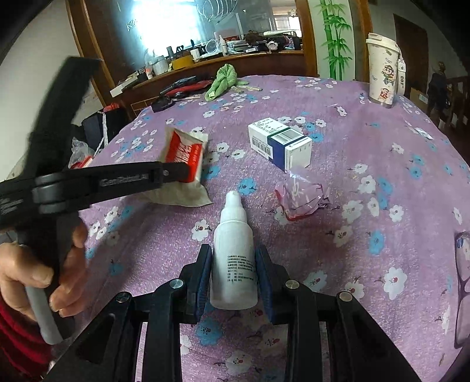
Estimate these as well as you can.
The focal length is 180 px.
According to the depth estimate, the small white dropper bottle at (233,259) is 10.8 centimetres from the camera.
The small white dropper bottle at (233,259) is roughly 2.8 centimetres across.
